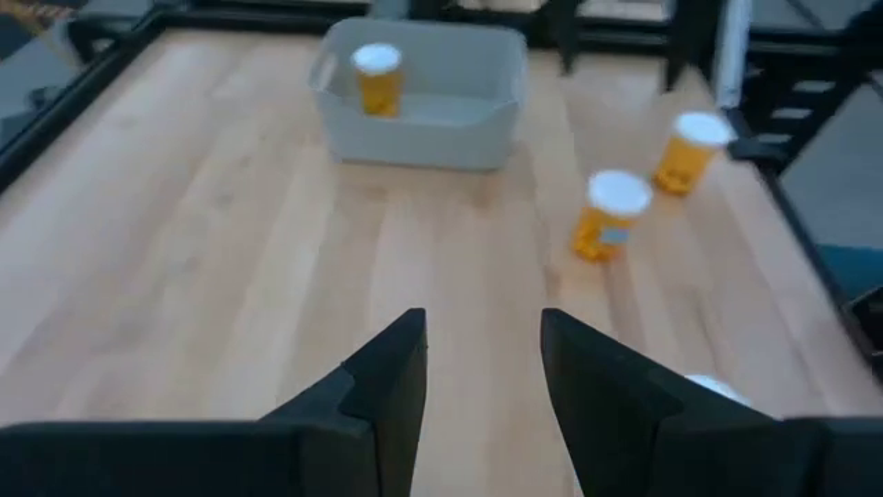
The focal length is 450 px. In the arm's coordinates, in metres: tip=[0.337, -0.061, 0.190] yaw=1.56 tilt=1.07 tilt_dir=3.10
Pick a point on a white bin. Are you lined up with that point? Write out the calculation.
White bin: at (464, 61)
Going straight down, the gripper lands: below the image
Gap right in the image: about 0.015 m
Gap up in the image: about 0.417 m
Image right, in the arm's axes = (cos(yaw), sin(yaw)) = (cos(1.56), sin(1.56)) = (0.011, 1.000)
Image up, in the arm's axes = (-sin(yaw), cos(yaw)) = (-1.000, 0.011)
Move = gap right * image right + gap up * image up = 0.015 * (0.011, 1.000) + 0.417 * (-1.000, 0.011) = (-0.417, 0.020) m
New position = tip + move = (0.337, -0.061) + (-0.417, 0.020) = (-0.080, -0.041) m
Distance to move = sqrt((-0.417)^2 + 0.020^2) = 0.417 m
Lined up (within 0.02 m)? 0.417 >= 0.02, so no
